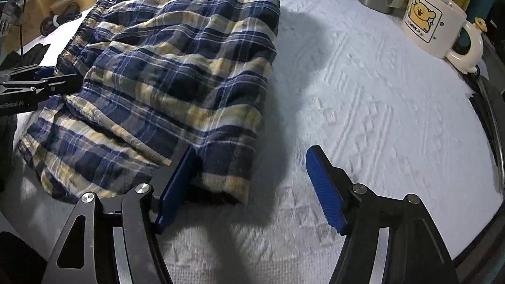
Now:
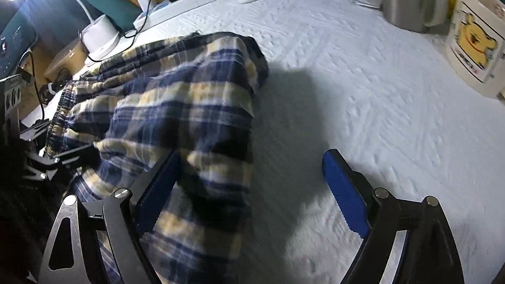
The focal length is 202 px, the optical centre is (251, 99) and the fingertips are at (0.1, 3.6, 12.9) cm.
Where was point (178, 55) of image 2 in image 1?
out of view
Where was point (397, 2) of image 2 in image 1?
out of view
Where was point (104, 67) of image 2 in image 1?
out of view
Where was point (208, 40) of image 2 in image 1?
out of view
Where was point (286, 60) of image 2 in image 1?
[290, 7]
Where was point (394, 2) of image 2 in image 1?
out of view
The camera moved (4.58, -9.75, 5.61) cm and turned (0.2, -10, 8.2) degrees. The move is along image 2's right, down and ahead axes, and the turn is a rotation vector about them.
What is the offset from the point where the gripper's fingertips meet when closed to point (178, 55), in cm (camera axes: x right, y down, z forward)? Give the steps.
Match in image 1: out of view, so can't triangulate
Depth ≈ 14.7 cm
Right of the camera ≈ -5.7 cm
Down from the camera ≈ -3.4 cm
Offset = (right, down, depth) − fingertips = (-5.7, -3.4, 14.7) − (0.1, 3.6, 12.9) = (-5.8, -7.0, 1.8) cm
Between the fingers? no
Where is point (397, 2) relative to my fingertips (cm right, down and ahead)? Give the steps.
Match in image 1: out of view, so can't triangulate
Depth ≈ 15.9 cm
Right of the camera ≈ 16.2 cm
Down from the camera ≈ -10.8 cm
Offset = (right, down, depth) − fingertips = (16.2, -10.8, 15.9) − (0.1, 3.6, 12.9) = (16.1, -14.4, 3.0) cm
Between the fingers? no
